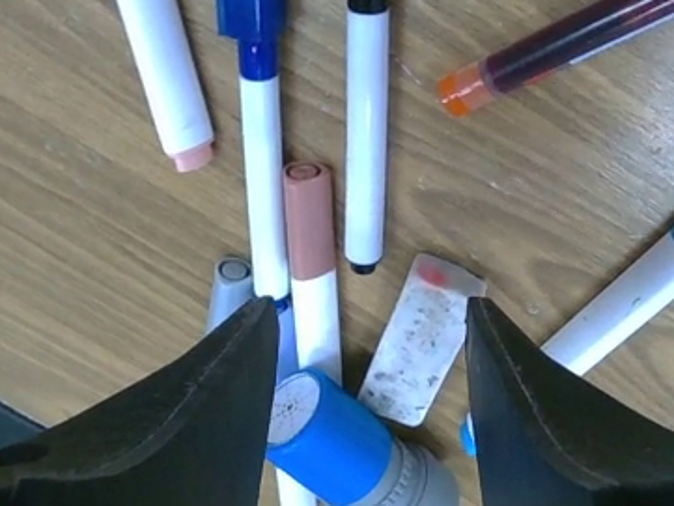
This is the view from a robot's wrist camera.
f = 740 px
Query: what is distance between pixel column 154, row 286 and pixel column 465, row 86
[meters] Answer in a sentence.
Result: A straight line from pixel column 154, row 286 to pixel column 465, row 86 would be 0.124 m long.
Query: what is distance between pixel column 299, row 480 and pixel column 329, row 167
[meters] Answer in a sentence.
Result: A straight line from pixel column 299, row 480 to pixel column 329, row 167 would be 0.087 m long.
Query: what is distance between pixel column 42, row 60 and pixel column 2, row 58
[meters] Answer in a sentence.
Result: A straight line from pixel column 42, row 60 to pixel column 2, row 58 would be 0.012 m long.
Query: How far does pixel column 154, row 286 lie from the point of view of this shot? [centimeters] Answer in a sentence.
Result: The camera is separated from pixel column 154, row 286 by 23.3 cm.
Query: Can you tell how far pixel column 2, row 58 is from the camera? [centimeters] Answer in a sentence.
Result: From the lens, pixel column 2, row 58 is about 19.9 cm away.
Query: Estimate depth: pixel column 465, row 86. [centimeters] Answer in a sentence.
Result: From where the picture was taken, pixel column 465, row 86 is about 15.4 cm away.
